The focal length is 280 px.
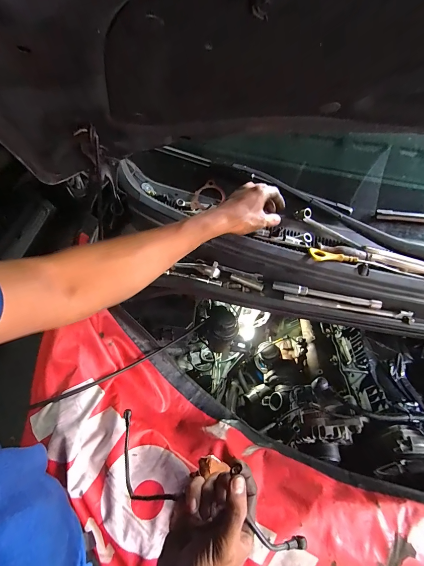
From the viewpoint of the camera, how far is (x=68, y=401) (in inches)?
20.12

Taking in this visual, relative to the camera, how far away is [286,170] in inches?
25.69

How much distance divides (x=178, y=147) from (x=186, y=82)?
0.355m

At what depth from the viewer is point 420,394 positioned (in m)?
0.657

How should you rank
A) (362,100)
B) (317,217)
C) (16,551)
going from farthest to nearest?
(317,217) > (362,100) > (16,551)

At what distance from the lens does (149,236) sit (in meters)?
0.410

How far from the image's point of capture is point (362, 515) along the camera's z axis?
17.77 inches

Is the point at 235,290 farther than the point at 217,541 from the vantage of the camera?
Yes

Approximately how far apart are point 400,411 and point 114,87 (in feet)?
2.507

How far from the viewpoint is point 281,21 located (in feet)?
0.722

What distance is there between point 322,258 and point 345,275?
5.7 cm

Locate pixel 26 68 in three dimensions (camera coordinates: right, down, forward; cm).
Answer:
(-14.4, -16.4, 23.2)

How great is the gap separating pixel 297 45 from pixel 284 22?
0.035 meters

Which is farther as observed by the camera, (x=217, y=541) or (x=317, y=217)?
(x=317, y=217)

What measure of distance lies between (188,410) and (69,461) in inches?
9.81

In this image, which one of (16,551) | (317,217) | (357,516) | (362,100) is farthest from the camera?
(317,217)

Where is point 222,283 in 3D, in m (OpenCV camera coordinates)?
(0.019, 0.005, 0.552)

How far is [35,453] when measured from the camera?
13.12 inches

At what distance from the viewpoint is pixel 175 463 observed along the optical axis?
1.585 feet

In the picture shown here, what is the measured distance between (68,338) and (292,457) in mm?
513

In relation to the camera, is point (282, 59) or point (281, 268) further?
point (281, 268)

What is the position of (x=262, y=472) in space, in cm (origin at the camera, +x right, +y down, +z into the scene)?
(9.5, 36.0, 51.0)

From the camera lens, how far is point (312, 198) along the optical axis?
0.602m
